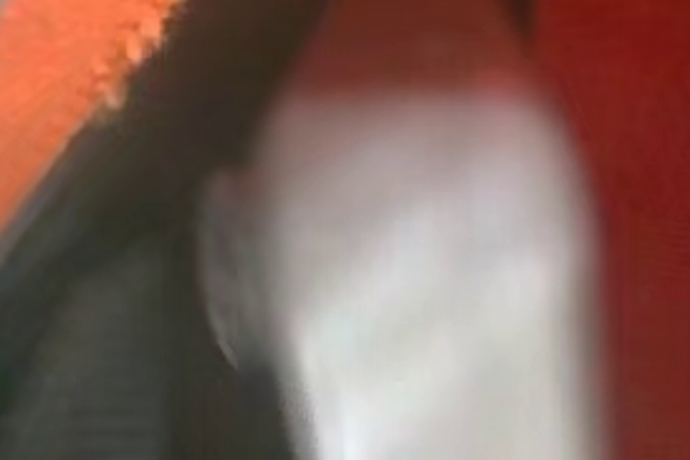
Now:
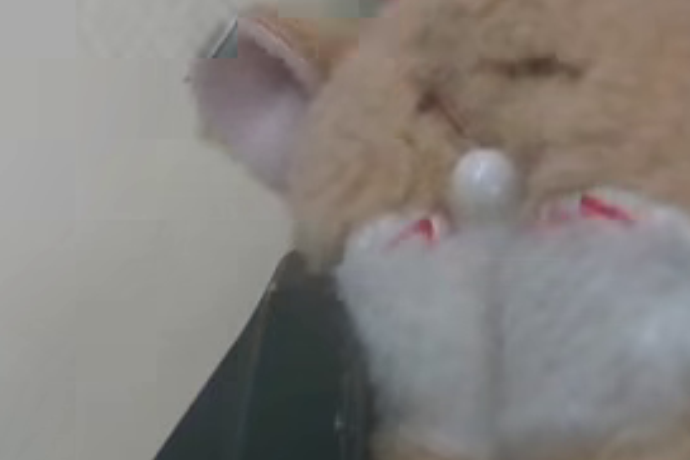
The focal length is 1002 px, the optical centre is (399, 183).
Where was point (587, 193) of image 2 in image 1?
moved
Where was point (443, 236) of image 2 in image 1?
moved
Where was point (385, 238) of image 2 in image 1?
moved
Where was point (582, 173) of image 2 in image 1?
moved
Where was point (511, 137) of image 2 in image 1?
moved
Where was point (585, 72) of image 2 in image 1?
moved
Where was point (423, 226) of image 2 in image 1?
moved
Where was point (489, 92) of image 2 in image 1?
moved
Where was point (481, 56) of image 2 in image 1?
moved
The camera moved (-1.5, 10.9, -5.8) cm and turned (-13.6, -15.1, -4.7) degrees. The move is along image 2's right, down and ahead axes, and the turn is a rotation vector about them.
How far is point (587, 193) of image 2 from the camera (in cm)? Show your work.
Match in image 1: it moved, so can't triangulate
Depth by eye ~ 6.9 cm
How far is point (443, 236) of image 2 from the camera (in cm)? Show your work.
Match in image 1: it moved, so can't triangulate
Depth by eye ~ 7.1 cm
